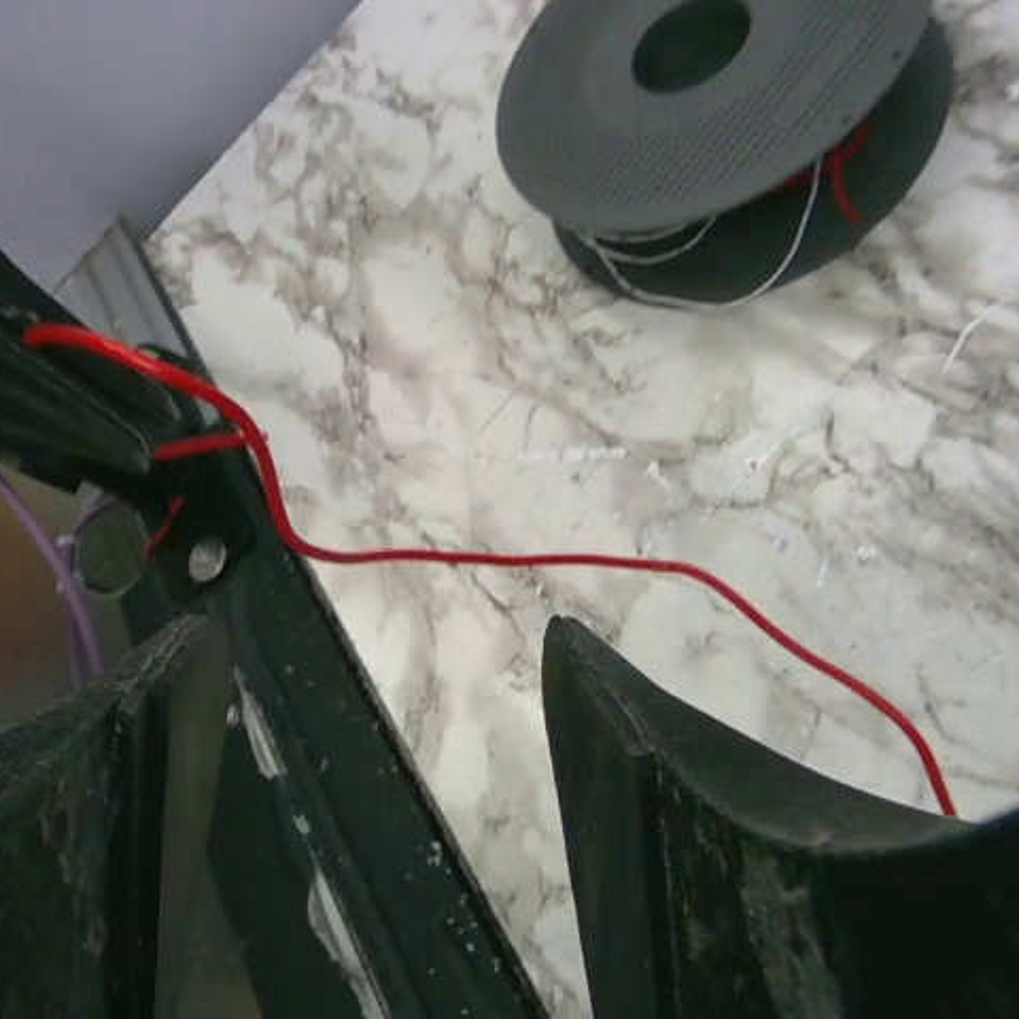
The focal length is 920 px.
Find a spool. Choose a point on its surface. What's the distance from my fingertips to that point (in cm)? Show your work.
Where the fingertips would meet: pixel (382, 632), depth: about 14.9 cm
Spool: pixel (718, 126), depth: about 39.0 cm
Ahead = object depth - fingertip depth = 39.0 - 14.9 = 24.1 cm
Right of the fingertips: about 13.4 cm
Down from the fingertips: about -18.4 cm
Straight-line distance = sqrt(ahead^2 + right^2 + down^2) = sqrt(24.1^2 + 13.4^2 + (-18.4)^2) = 33.2 cm
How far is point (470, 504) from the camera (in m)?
0.481
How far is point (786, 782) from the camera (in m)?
0.078
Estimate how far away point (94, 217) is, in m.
0.777
